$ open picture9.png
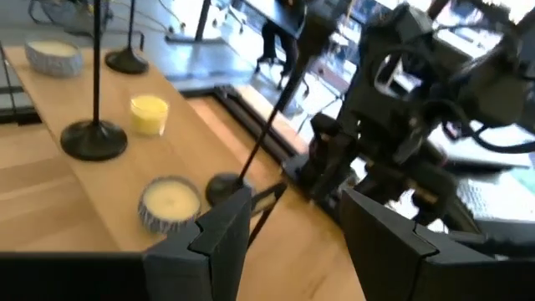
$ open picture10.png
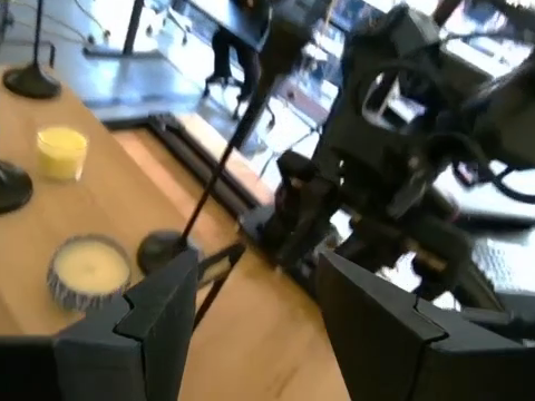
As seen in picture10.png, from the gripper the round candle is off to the left.
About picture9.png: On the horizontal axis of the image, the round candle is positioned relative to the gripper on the left.
